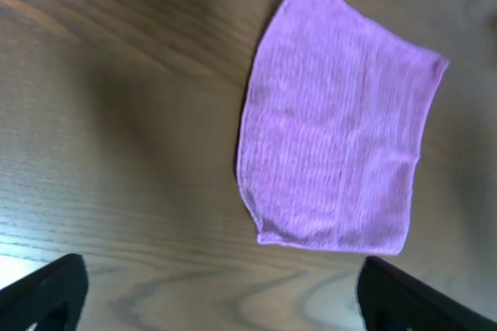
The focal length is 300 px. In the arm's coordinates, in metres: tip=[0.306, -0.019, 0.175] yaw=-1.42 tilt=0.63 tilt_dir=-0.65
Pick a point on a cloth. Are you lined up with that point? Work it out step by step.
Cloth: at (344, 82)
Going straight down, the gripper lands at: (116, 195)
Error right in the picture ≈ 0.266 m
Error up in the picture ≈ 0.127 m
Picture right, in the arm's axes = (cos(yaw), sin(yaw)) = (cos(-1.42), sin(-1.42)) = (0.150, -0.989)
Picture up, in the arm's axes = (-sin(yaw), cos(yaw)) = (0.989, 0.150)
Move = error right × picture right + error up × picture up = 0.266 × (0.150, -0.989) + 0.127 × (0.989, 0.150) = (0.166, -0.244) m
Target = tip + move = (0.306, -0.019) + (0.166, -0.244) = (0.472, -0.263) m
Length of the move = √(0.166² + (-0.244)²) = 0.295 m
Lined up (within 0.02 m)? 0.295 ≥ 0.02, so no
